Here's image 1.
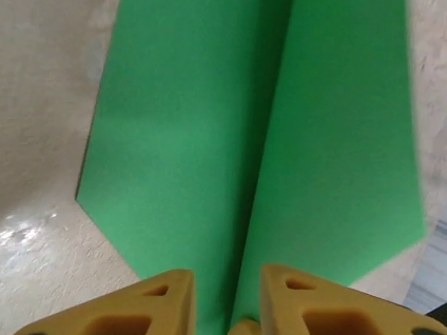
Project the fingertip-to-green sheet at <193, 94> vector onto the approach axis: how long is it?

roughly 4.5cm

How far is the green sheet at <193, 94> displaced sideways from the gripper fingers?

left: 0.9cm

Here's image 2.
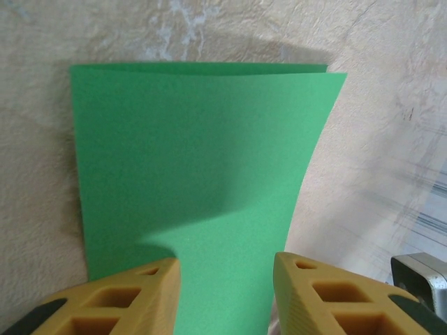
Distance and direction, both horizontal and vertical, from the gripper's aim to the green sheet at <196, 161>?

left: 0.8cm / up: 3.8cm

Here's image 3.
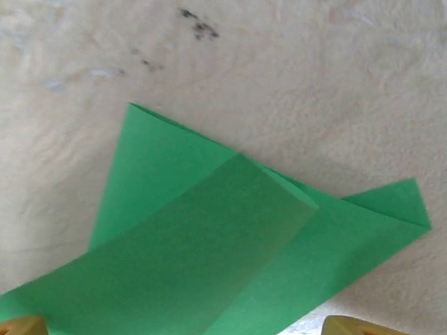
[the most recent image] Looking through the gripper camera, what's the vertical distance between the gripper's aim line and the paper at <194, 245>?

up: 1.1cm

